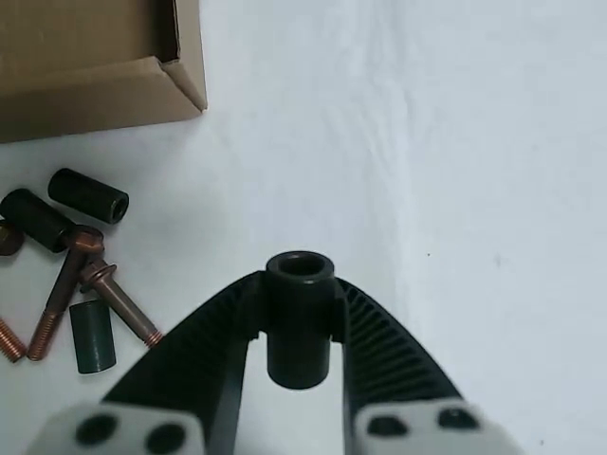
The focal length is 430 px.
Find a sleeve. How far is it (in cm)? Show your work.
Location: (301, 346)
Endpoints: (302, 389), (306, 251)
Size in pixels = sqrt((306 - 302)^2 + (389 - 251)^2) = 138 px
Actual size: about 4.4 cm
Depth = focal length * actual size / size in pixels = 430 * 4.4 / 138 = 13.7 cm
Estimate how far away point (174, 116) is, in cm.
21.2
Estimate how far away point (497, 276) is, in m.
0.219
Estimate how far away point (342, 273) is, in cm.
22.0
